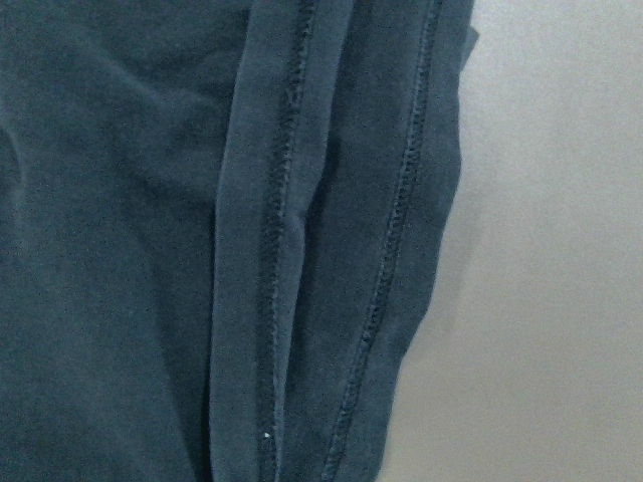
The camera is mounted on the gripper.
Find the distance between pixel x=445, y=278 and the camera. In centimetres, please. 17.4 centimetres
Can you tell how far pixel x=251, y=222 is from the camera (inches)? 5.9 inches
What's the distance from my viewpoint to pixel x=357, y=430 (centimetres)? 16.6 centimetres
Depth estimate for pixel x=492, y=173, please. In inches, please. 6.9 inches
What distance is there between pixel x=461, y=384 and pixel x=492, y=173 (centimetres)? 8.1 centimetres
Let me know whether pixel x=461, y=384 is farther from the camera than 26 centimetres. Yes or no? no
